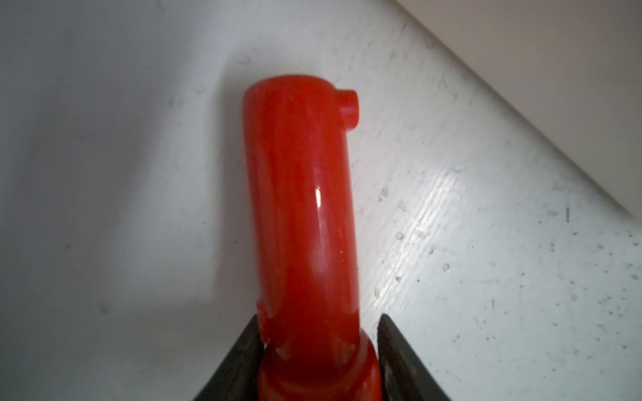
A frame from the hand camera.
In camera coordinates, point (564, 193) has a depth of 11.1 centimeters.
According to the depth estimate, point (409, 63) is 9.6 centimeters from the camera.
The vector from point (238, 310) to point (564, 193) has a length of 16.7 centimeters.
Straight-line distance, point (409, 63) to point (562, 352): 16.7 centimeters.
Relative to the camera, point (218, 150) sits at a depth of 9.6 centimeters.
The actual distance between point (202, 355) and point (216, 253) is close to 4.8 centimeters.
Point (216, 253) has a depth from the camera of 10.1 centimeters.
